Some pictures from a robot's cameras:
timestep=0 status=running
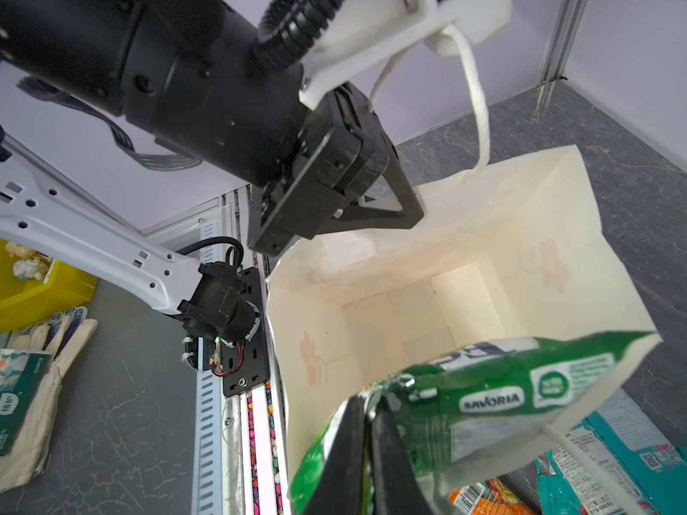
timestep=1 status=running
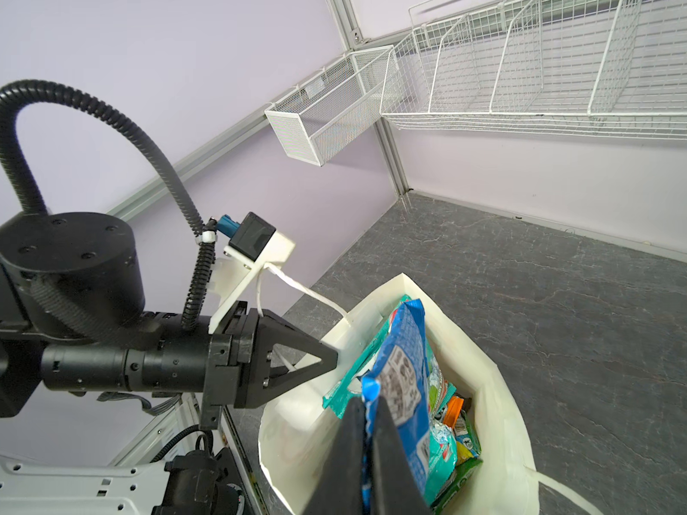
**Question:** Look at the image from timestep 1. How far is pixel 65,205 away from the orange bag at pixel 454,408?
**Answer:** about 25.5 in

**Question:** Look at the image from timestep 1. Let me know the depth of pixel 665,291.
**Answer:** about 16.2 in

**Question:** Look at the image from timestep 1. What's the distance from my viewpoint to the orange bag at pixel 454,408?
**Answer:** about 11.5 in

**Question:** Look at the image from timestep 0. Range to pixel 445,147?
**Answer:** about 22.9 in

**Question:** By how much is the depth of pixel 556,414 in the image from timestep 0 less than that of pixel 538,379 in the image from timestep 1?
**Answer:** 13.0 in

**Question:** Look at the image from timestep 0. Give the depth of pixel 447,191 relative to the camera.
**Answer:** about 7.5 in

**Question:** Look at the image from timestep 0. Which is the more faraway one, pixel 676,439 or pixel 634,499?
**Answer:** pixel 676,439

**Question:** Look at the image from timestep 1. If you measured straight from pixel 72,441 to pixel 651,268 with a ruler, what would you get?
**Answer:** about 43.8 in

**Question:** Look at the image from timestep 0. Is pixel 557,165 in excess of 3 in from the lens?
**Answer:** yes

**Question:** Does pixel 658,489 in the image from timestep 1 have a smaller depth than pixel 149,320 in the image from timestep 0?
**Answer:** yes

